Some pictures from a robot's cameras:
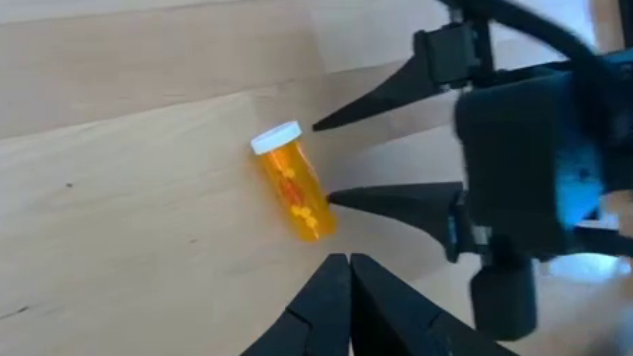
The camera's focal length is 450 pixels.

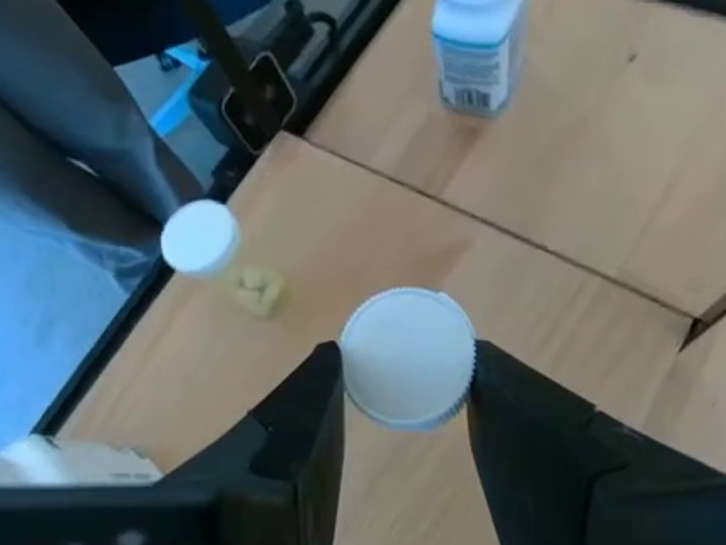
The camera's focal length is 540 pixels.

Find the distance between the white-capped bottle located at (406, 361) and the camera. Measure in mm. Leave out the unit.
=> 95
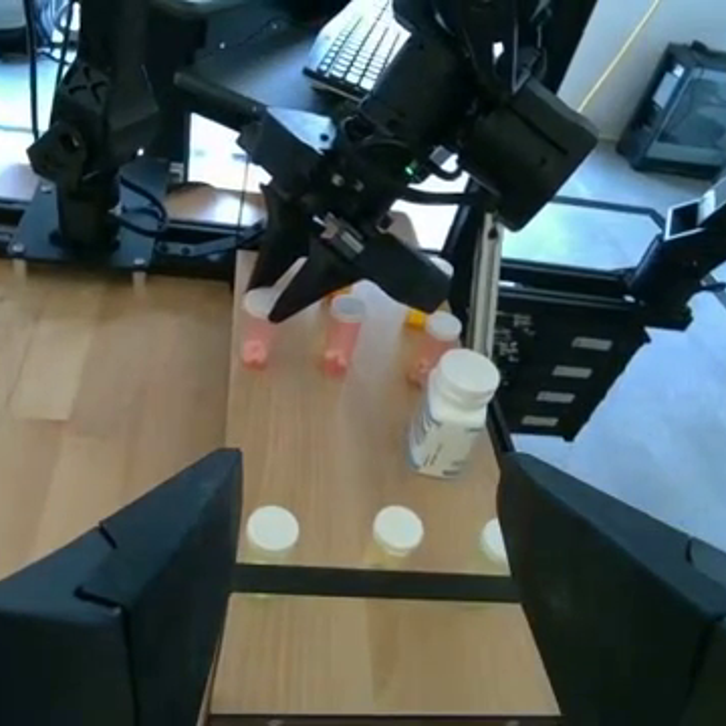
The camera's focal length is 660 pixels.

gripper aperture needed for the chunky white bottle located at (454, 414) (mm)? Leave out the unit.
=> 44
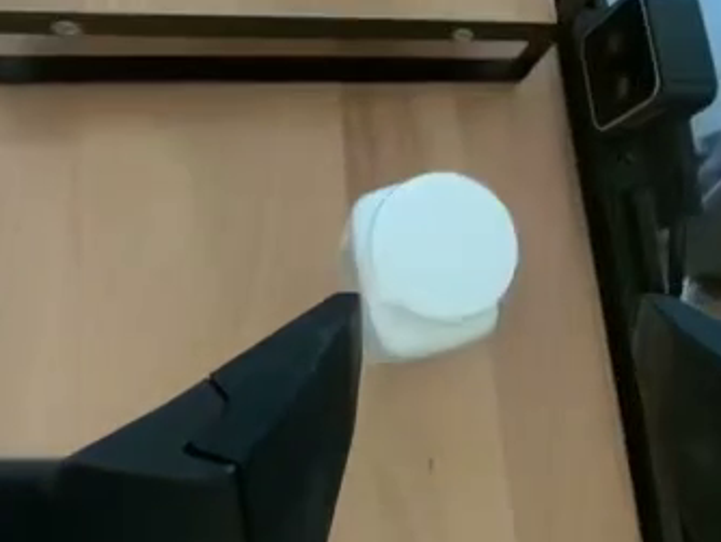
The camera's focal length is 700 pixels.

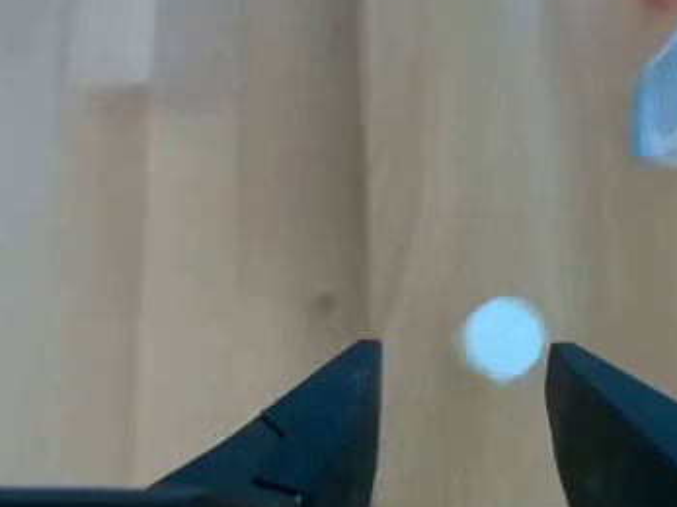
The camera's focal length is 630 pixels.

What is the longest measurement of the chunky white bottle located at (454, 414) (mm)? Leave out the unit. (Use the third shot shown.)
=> 91
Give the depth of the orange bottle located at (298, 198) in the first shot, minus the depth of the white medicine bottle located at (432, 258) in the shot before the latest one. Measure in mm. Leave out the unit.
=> 66
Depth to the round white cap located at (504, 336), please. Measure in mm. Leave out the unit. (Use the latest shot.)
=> 227
